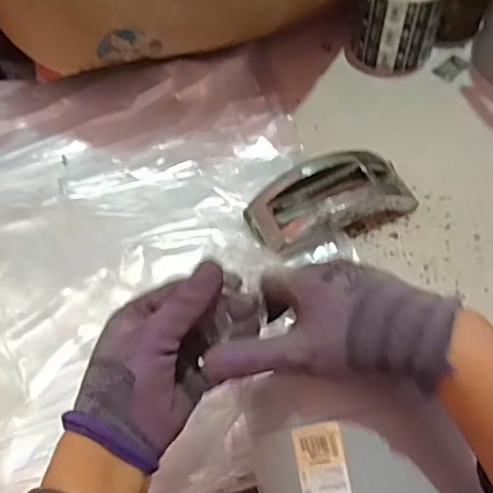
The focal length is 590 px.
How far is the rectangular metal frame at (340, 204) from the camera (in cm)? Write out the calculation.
Opposite edges: (249, 228), (397, 173)
Real size ≈ 17.4 cm
Apparent size = √((397 − 249)² + (228 − 173)²) = 158 px
Distance = focal length × real size ÷ apparent size = 590 × 17.4 ÷ 158 = 65.0 cm
